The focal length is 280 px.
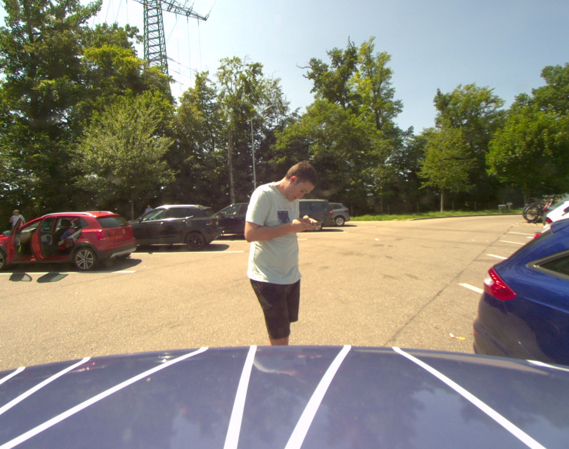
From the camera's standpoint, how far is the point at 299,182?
26528 mm

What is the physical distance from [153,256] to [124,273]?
2.32 m

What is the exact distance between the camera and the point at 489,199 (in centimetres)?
4117

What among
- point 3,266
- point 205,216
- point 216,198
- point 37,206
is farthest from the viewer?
point 216,198

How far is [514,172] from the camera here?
27997 millimetres

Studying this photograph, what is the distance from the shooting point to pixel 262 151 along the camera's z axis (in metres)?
29.0

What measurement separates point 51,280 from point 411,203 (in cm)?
3753

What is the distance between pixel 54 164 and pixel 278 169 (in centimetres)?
1764

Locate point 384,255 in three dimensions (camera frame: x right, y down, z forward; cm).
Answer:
(296, 92, 888)

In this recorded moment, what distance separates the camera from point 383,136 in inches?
1363

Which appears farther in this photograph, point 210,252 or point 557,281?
point 210,252

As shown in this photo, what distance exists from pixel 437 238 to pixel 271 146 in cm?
1861

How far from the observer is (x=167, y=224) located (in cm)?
918

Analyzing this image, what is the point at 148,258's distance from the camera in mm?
8654

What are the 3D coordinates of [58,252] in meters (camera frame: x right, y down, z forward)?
(-5.87, 0.72, 6.63)

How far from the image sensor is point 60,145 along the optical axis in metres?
20.0

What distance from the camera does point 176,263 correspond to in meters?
7.91

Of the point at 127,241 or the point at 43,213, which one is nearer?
the point at 127,241

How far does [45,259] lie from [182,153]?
1801 centimetres

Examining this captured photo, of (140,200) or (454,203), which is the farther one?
(454,203)

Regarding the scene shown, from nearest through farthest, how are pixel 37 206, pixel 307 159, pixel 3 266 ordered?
pixel 3 266, pixel 37 206, pixel 307 159

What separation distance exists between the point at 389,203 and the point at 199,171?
76.0ft

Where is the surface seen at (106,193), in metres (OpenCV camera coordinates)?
(-11.17, -1.92, 16.07)
